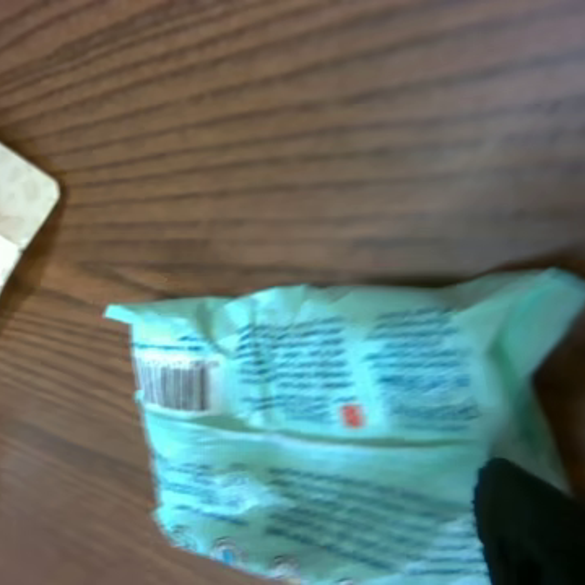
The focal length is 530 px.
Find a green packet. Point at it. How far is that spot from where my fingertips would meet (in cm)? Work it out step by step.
Where the fingertips would meet: pixel (242, 483), depth ≈ 9.5 cm
Green packet: pixel (333, 397), depth ≈ 12.1 cm
Ahead = object depth - fingertip depth = 12.1 - 9.5 = 2.6 cm
Right of the fingertips ≈ 2.1 cm
Down from the fingertips ≈ -1.0 cm
Total distance = √(ahead² + right² + down²) = √(2.6² + 2.1² + (-1.0)²) = 3.5 cm
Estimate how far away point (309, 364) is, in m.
0.125
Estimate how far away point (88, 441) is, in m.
0.206
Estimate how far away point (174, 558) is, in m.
0.189
